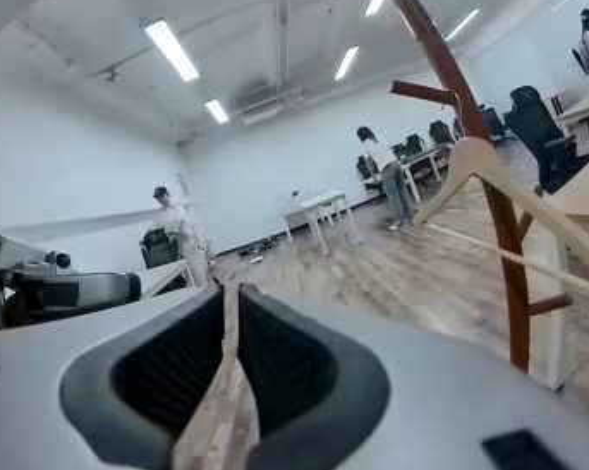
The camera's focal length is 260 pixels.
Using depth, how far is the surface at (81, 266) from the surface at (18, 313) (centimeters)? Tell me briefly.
Somewhere around 254 centimeters.

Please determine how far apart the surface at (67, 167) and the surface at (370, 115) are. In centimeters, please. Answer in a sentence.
I'd say 580 centimeters.

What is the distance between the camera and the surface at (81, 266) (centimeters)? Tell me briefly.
Somewhere near 202 centimeters.

